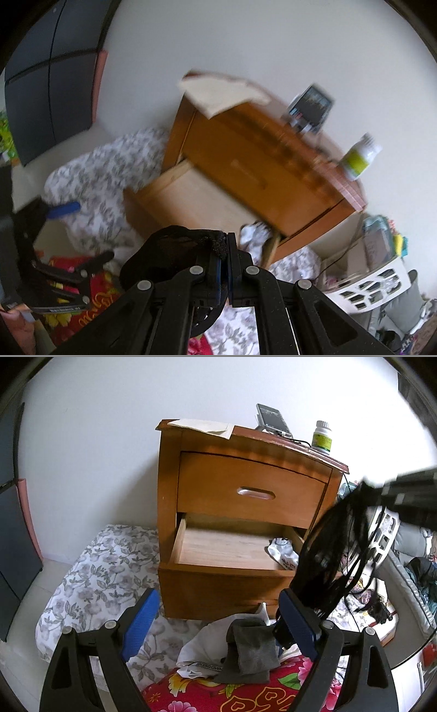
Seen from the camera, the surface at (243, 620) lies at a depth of 281 mm.
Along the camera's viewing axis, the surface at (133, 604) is 448 mm out.
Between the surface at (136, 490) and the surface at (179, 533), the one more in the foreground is the surface at (179, 533).
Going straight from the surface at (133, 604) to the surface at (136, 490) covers 537 mm.
